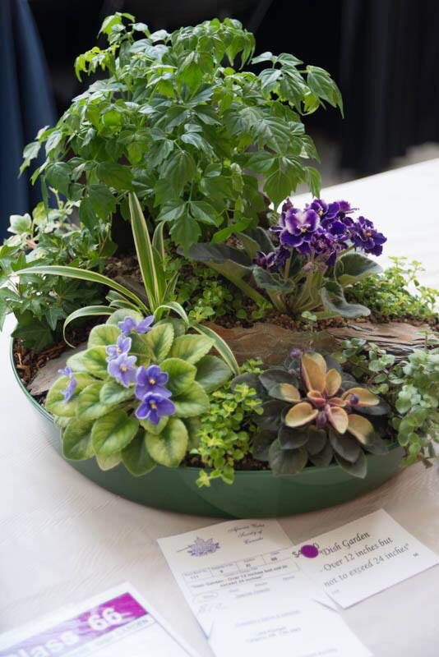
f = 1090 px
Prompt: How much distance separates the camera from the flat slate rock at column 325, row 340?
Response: 108.9 cm

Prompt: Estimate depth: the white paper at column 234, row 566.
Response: 98.2 cm

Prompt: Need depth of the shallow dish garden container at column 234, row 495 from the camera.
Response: 100.4 cm

